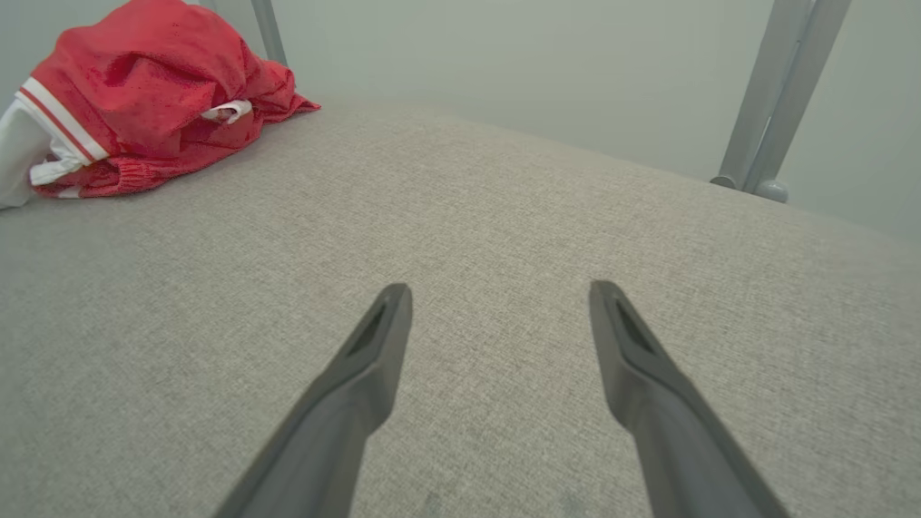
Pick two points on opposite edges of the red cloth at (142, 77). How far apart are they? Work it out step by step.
Real size: about 12.6 cm
Edge pixels: (111, 12), (188, 172)
Apparent size = sqrt((188 - 111)^2 + (172 - 12)^2) = 178 px
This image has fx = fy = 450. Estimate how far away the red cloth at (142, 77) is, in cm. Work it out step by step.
Depth = focal length * real size / apparent size = 450 * 12.6 / 178 = 31.9 cm
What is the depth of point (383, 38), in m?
0.736
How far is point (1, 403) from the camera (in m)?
0.188
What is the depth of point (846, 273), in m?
0.233
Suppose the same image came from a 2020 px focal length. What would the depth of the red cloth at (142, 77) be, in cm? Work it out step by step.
Depth = focal length * real size / apparent size = 2020 * 12.6 / 178 = 143.0 cm
